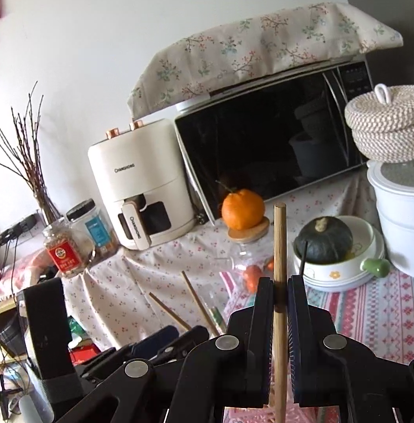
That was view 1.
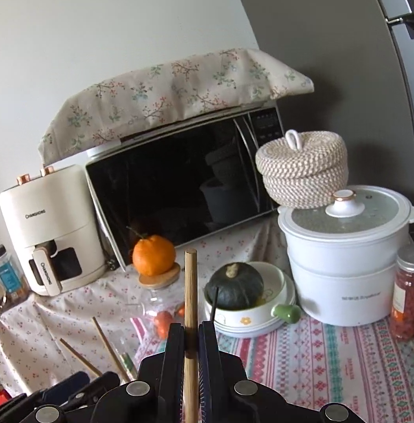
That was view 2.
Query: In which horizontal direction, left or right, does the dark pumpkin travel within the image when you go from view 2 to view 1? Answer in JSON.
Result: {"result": "right"}
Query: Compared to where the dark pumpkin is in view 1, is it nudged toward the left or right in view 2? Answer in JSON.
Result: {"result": "left"}
